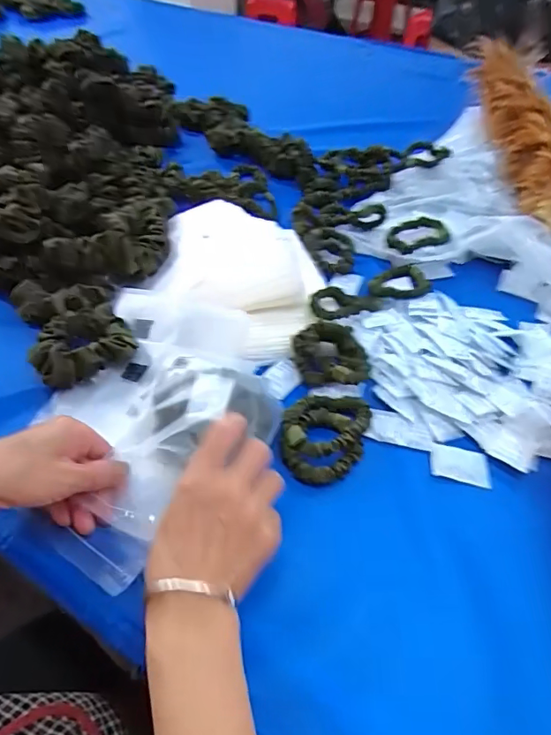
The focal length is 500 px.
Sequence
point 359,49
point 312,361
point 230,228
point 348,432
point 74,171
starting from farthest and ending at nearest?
point 359,49
point 74,171
point 230,228
point 312,361
point 348,432

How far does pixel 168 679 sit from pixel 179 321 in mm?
316

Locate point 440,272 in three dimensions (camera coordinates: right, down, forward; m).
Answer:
(0.206, -0.119, 0.625)

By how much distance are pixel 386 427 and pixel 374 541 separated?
100mm

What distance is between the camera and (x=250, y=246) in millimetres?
592

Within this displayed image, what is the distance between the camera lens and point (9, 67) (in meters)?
0.87

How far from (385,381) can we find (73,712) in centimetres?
39.1

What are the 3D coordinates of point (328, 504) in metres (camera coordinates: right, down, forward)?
(0.042, 0.110, 0.399)

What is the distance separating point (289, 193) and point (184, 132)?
272 mm

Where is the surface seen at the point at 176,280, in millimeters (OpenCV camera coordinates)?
(-109, -96, 547)

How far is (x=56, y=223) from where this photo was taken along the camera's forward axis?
1.906ft

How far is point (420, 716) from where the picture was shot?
31.9 cm

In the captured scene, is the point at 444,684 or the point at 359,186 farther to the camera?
the point at 359,186

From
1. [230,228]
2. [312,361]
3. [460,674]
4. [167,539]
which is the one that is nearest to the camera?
[167,539]

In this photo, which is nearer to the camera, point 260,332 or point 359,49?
point 260,332

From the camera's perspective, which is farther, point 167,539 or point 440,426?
point 440,426

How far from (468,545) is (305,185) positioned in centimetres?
58.0

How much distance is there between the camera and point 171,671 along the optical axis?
0.26m

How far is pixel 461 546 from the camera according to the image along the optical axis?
0.39 meters

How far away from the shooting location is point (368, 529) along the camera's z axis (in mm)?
395

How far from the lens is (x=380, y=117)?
994mm

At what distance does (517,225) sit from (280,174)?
36.2 cm

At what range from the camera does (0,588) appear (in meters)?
1.09
